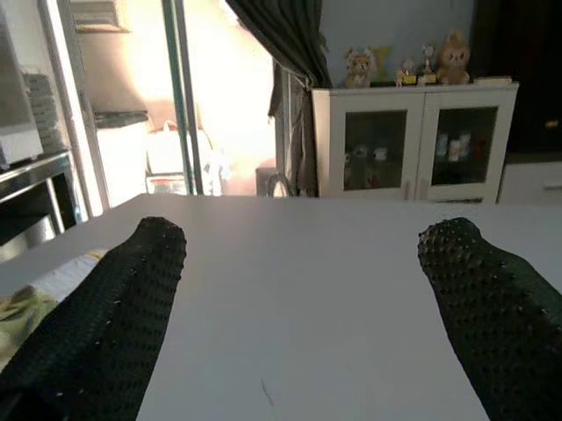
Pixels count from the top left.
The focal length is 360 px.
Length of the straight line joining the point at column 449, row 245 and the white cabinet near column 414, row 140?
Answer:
1213 millimeters
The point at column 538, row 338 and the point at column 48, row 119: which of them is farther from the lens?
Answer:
the point at column 48, row 119
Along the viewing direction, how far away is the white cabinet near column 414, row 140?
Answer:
1206 millimeters
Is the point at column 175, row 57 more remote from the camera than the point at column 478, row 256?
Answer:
yes
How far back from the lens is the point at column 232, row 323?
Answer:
317 millimeters
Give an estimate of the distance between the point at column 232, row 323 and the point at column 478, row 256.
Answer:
269 millimeters
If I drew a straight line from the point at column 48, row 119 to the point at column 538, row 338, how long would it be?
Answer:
1350 millimeters
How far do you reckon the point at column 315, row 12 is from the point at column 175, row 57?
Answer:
561 millimeters
